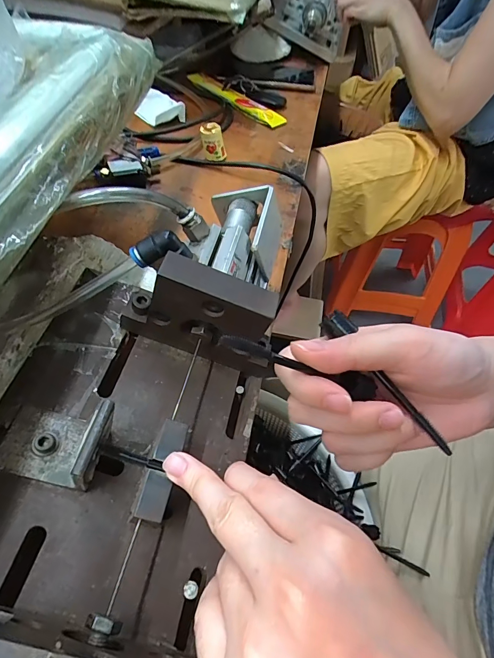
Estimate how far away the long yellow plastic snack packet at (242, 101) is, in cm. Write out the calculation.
Edges: (188, 75), (283, 125)
Actual size ≈ 17.0 cm
Size in pixels = √((283 - 188)² + (125 - 75)²) = 107 px
Focal length ≈ 370 px
Distance = focal length × actual size / size in pixels = 370 × 17.0 / 107 = 58.8 cm
